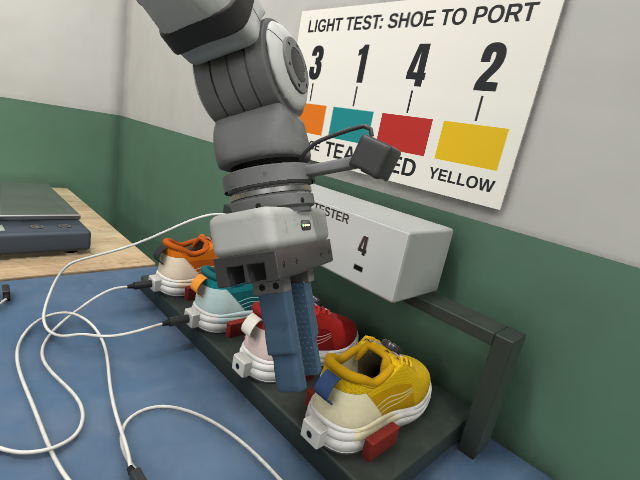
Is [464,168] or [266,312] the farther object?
[464,168]

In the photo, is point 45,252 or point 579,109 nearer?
point 579,109

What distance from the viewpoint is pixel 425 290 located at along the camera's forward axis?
1.620 ft

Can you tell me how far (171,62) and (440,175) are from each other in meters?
0.857

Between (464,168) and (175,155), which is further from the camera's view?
(175,155)

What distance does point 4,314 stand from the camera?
0.553 metres

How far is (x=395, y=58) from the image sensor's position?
562 mm

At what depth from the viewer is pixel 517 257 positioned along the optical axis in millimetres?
464

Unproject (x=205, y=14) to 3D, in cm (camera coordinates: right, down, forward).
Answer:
(-6.7, -13.1, 23.4)

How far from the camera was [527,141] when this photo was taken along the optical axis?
0.453 m

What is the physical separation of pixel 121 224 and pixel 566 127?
1340 mm

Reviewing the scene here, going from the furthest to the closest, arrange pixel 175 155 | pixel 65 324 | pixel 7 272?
1. pixel 175 155
2. pixel 7 272
3. pixel 65 324

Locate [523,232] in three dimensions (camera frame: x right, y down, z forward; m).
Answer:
(0.234, -0.009, 0.461)

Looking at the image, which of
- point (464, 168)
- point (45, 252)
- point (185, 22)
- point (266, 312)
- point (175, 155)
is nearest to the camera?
point (185, 22)

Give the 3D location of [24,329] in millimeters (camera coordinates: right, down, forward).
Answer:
(-390, 118, 529)

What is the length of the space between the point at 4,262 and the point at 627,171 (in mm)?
915

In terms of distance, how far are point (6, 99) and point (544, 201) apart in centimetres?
135.8

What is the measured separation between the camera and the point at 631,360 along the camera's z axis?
1.291 feet

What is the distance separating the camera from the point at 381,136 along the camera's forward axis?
58.6 centimetres

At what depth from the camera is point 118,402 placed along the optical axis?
0.435 meters

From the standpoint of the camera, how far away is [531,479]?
0.439 meters

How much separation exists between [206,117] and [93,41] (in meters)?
0.593

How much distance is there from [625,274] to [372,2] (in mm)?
487
